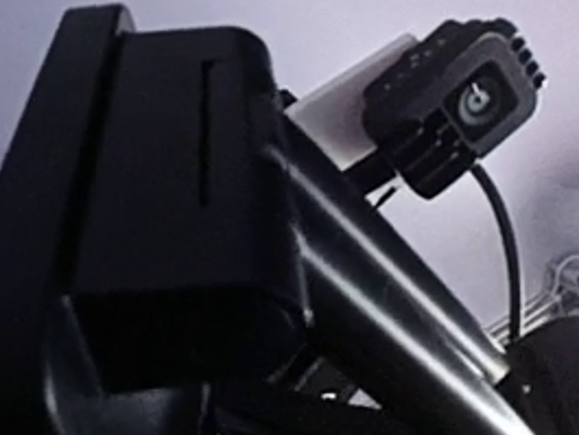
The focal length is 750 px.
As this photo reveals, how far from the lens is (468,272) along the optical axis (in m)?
0.847

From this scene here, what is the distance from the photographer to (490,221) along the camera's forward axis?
844mm

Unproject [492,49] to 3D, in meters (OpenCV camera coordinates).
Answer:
(0.059, -0.046, 0.204)

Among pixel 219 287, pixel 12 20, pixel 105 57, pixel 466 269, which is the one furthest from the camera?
pixel 466 269

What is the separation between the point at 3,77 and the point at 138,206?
0.644m

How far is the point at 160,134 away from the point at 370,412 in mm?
104

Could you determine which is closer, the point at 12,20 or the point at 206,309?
the point at 206,309

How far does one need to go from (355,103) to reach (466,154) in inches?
1.44

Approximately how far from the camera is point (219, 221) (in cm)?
6.4

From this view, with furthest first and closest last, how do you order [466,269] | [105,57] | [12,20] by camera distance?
[466,269]
[12,20]
[105,57]

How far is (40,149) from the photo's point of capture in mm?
69

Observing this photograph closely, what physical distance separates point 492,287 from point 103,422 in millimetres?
842

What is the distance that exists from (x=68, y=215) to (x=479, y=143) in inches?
6.91

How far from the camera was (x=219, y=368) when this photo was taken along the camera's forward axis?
63 millimetres

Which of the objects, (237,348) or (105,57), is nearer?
(237,348)

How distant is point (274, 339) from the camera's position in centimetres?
6.2

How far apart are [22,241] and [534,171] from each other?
2.810 feet

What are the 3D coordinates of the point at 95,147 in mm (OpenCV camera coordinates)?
(-19, -7, 71)

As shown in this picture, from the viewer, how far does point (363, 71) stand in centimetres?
22.1

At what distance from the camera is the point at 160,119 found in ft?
0.253

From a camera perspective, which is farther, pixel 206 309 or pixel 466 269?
pixel 466 269

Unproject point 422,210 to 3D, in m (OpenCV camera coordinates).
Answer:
(0.146, -0.005, 0.812)

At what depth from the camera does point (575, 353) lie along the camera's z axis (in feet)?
0.470
